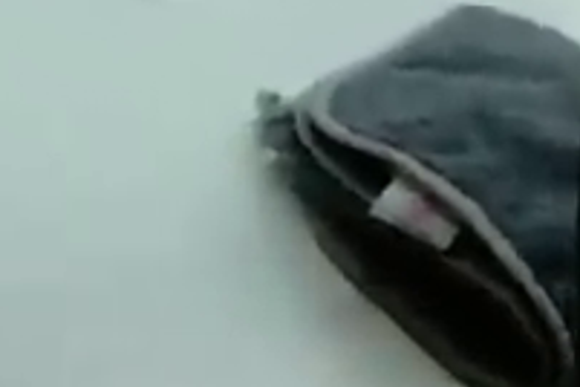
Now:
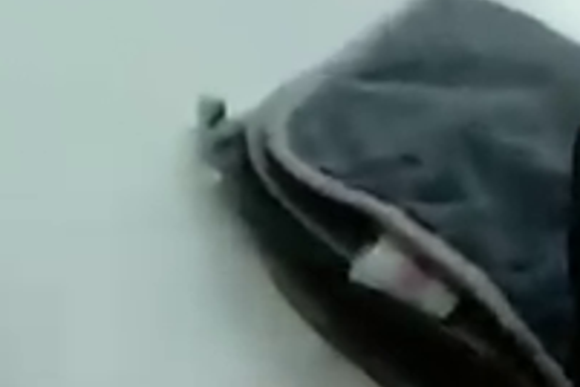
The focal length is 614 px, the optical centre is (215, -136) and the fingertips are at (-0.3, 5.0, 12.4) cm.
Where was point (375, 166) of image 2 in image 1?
[396, 126]
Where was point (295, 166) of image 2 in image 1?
[330, 126]
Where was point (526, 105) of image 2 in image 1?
[536, 92]
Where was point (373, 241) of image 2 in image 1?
[389, 182]
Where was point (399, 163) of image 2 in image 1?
[417, 124]
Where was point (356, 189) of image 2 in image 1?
[378, 141]
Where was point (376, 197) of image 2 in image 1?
[394, 147]
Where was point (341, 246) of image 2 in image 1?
[366, 192]
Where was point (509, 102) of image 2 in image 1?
[520, 89]
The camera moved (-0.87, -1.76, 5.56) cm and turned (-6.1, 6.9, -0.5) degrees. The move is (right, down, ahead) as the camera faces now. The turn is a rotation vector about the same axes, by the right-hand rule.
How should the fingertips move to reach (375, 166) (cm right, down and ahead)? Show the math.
In image 1: (396, 126)
Lens distortion: significant, but it mostly cancels in the depth
With the camera's turn undone = (396, 126) rotated by (6.1, -6.9, 0.5) degrees = (311, 47)
Disparity in y = 47 - 166 = -119 px
Pixels from centre = 47 - (-136) = 183 px
Depth = (focal length * move down - pixels from centre * move ahead) / disparity = (614 * (-1.76) - 183 * 5.56) / (-119) = (-1080.64 - 1017.48) / (-119) = -2098.12 / (-119) = 17.6 cm
Right of the camera: about 5.1 cm
Down from the camera: about 9.7 cm
From the fingertips = (right, down, depth) - fingertips = (5.1, 9.7, 17.6) - (-0.3, 5.0, 12.4) = (5.4, 4.7, 5.2) cm
If I closed now, would that point be between the fingertips? no
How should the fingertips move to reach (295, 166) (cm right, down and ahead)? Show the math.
In image 1: (330, 126)
Lens distortion: significant, but it mostly cancels in the depth
With the camera's turn undone = (330, 126) rotated by (6.1, -6.9, 0.5) degrees = (250, 49)
Disparity in y = 49 - 166 = -117 px
Pixels from centre = 49 - (-136) = 185 px
Depth = (focal length * move down - pixels from centre * move ahead) / disparity = (614 * (-1.76) - 185 * 5.56) / (-117) = (-1080.64 - 1028.6) / (-117) = -2109.24 / (-117) = 18.0 cm
Right of the camera: about 2.6 cm
Down from the camera: about 9.7 cm
From the fingertips = (right, down, depth) - fingertips = (2.6, 9.7, 18.0) - (-0.3, 5.0, 12.4) = (2.9, 4.7, 5.6) cm
If I closed now, would that point be between the fingertips? no
